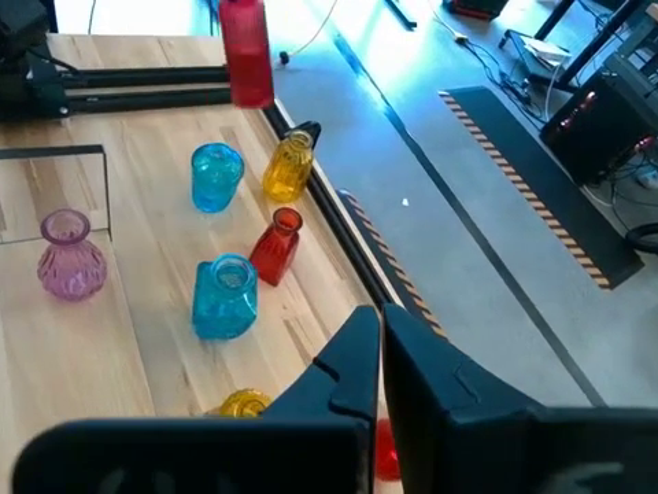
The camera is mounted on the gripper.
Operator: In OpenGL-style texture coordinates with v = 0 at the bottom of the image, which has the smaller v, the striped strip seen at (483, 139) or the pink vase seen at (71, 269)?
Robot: the pink vase
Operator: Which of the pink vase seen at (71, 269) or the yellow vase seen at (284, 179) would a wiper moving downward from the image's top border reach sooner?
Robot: the yellow vase
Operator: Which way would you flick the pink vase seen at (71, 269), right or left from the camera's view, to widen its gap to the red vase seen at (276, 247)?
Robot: left
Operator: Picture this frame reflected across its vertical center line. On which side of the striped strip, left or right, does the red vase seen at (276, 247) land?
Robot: right
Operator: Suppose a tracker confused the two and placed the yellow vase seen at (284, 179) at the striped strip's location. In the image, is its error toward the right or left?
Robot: right
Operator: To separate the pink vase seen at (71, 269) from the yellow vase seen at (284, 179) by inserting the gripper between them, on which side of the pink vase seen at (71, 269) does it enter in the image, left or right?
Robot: right
